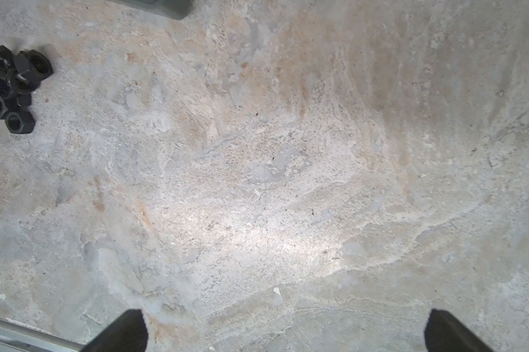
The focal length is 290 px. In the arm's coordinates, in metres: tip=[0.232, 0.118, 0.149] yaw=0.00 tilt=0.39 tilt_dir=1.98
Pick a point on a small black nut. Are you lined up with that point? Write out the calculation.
Small black nut: pixel (34, 67)
Where the gripper would land: (309, 207)
Error right in the image ≈ -0.220 m
Error up in the image ≈ 0.104 m
Image right, in the arm's axes = (cos(yaw), sin(yaw)) = (cos(0.00), sin(0.00)) = (1.000, 0.000)
Image up, in the arm's axes = (-sin(yaw), cos(yaw)) = (0.000, 1.000)
Move = error right * image right + error up * image up = -0.220 * (1.000, 0.000) + 0.104 * (0.000, 1.000) = (-0.220, 0.104) m
Goal = tip + move = (0.232, 0.118) + (-0.220, 0.104) = (0.012, 0.222) m
Distance to move = sqrt((-0.220)^2 + 0.104^2) = 0.243 m
Lined up (within 0.02 m)? 0.243 >= 0.02, so no
